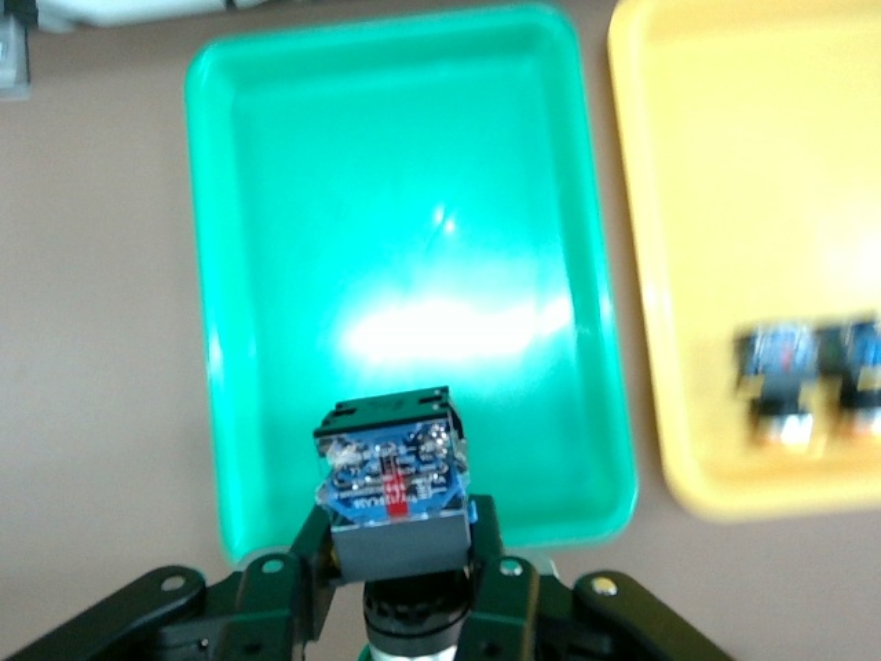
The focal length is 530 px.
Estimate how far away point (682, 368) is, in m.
0.346
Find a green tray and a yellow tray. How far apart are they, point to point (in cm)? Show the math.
Green tray: at (399, 233), depth: about 35.4 cm
Yellow tray: at (748, 99), depth: about 35.6 cm
Gap in the image plane: about 25.2 cm
Depth gap = 35.6 - 35.4 = 0.2 cm
Distance = sqrt(gap in the image plane^2 + depth gap^2) = sqrt(25.2^2 + 0.2^2) = 25.2 cm
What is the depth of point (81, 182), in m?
0.359
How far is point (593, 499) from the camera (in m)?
0.333
